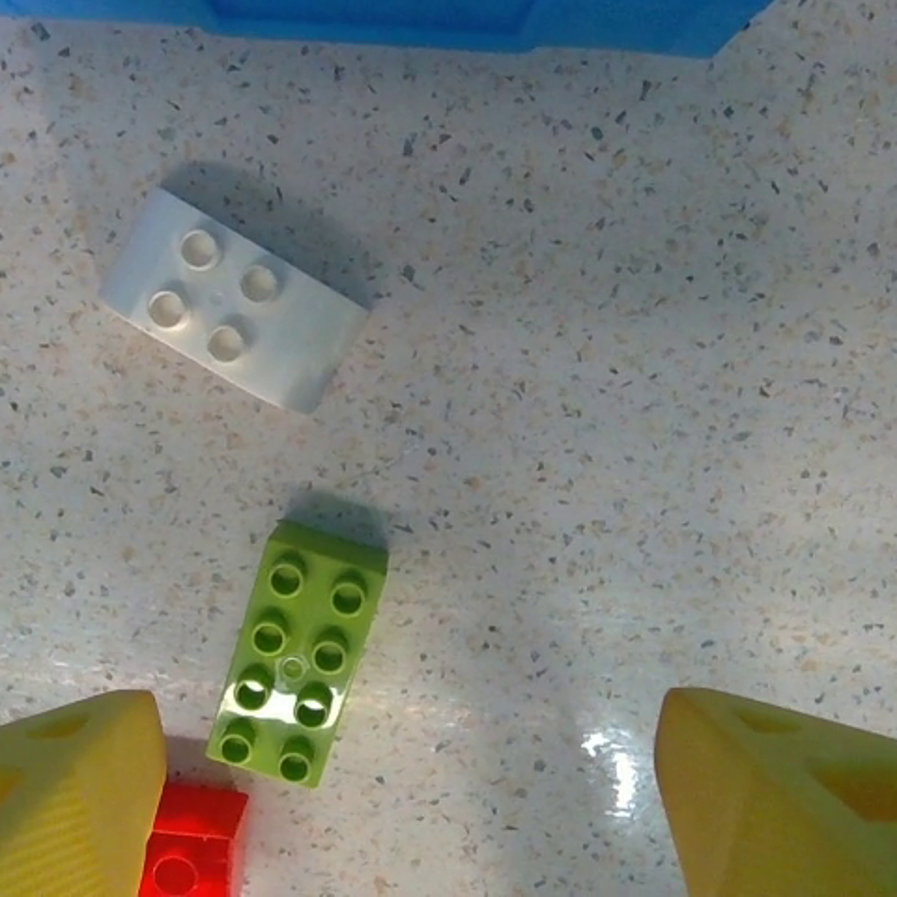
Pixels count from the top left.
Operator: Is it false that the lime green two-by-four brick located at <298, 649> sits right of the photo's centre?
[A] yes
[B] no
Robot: A
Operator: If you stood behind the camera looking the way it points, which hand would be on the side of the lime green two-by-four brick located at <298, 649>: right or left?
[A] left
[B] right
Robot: A
